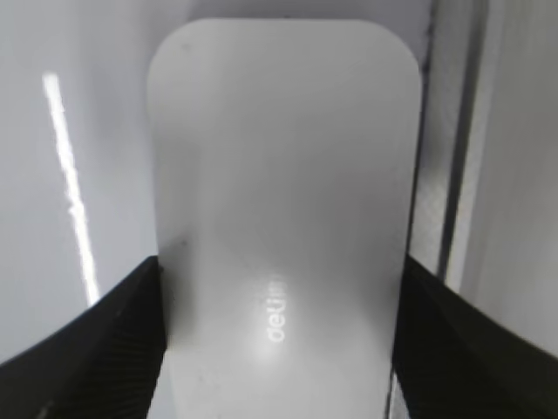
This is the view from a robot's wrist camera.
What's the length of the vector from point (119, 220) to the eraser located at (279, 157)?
Approximately 83 millimetres.

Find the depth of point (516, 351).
That's 73 millimetres.

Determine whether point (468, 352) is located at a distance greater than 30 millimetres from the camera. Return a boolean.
true

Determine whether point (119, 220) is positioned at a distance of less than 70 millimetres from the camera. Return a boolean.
false

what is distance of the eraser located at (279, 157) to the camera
It's about 102 millimetres away.

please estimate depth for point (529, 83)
About 128 millimetres from the camera.

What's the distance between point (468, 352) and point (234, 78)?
Straight line: 73 millimetres.

